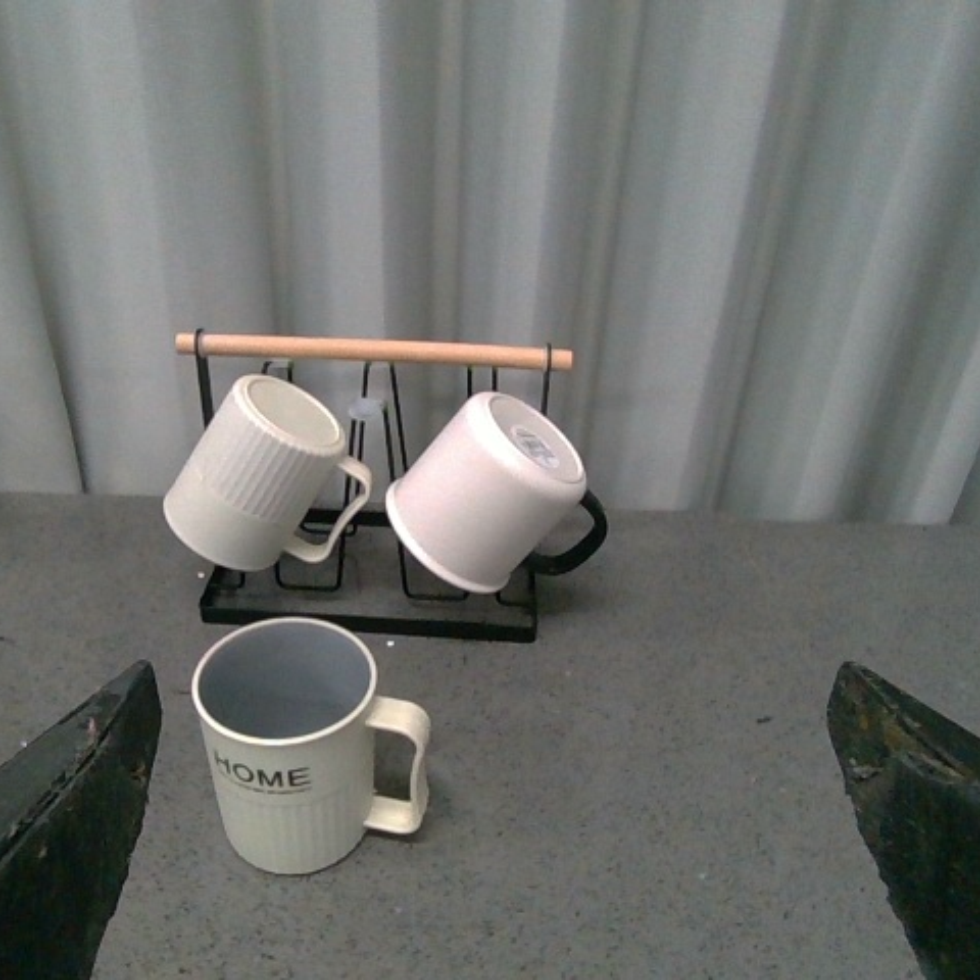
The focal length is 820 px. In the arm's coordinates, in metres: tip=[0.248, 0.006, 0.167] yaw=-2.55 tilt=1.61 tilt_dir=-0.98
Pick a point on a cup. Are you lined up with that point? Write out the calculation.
Cup: pixel (292, 776)
Going straight down, the gripper lands: below the image
Error right in the image ≈ -0.064 m
Error up in the image ≈ 0.174 m
Image right, in the arm's axes = (cos(yaw), sin(yaw)) = (cos(-2.55), sin(-2.55)) = (-0.830, -0.558)
Image up, in the arm's axes = (-sin(yaw), cos(yaw)) = (0.558, -0.830)
Move = error right × image right + error up × image up = -0.064 × (-0.830, -0.558) + 0.174 × (0.558, -0.830) = (0.150, -0.109) m
New position = tip + move = (0.248, 0.006) + (0.150, -0.109) = (0.398, -0.103) m
Length of the move = √(0.150² + (-0.109)²) = 0.185 m
Lined up (within 0.02 m)? 0.185 ≥ 0.02, so no
